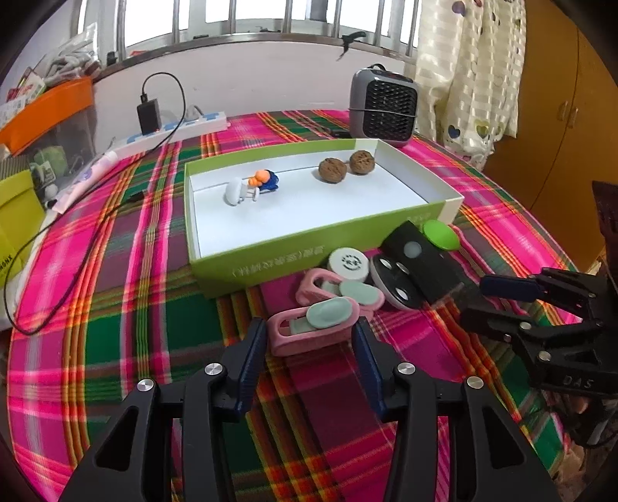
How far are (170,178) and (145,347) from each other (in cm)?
21.8

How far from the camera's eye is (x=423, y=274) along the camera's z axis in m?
0.145

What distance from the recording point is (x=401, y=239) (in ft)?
0.546

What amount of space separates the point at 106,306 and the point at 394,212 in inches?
8.90

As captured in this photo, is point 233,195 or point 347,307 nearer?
point 347,307

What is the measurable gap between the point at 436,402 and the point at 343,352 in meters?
0.074

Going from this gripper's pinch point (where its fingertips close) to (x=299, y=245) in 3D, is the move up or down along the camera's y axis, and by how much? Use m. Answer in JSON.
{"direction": "up", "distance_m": 0.045}

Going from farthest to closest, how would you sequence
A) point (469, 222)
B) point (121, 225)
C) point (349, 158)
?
1. point (349, 158)
2. point (469, 222)
3. point (121, 225)

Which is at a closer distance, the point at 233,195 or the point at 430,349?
the point at 430,349

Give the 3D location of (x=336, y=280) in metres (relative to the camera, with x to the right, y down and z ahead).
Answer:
(0.016, 0.011, 0.140)

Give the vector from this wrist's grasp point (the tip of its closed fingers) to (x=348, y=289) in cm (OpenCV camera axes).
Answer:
(2.3, -2.0, 0.2)

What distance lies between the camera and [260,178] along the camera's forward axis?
0.706 feet

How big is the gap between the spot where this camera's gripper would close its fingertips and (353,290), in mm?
32

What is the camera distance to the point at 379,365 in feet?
0.263

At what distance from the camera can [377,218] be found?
0.505ft

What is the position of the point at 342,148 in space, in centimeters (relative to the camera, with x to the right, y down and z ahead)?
(4.1, -14.0, 26.6)

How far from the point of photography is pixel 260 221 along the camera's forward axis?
197 mm

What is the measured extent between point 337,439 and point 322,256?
112 millimetres

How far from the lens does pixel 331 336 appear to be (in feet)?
0.372

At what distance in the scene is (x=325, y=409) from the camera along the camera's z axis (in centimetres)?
10.6

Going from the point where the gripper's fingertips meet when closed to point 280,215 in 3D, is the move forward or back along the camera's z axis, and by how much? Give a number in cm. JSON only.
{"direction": "forward", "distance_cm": 7.4}

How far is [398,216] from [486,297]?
105mm

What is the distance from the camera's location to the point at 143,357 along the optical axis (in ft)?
0.367

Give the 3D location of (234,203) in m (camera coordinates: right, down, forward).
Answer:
(-0.068, -0.054, 0.205)

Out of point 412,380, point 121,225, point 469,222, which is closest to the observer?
point 412,380

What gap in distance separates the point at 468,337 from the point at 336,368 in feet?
0.322

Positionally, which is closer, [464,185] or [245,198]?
[245,198]
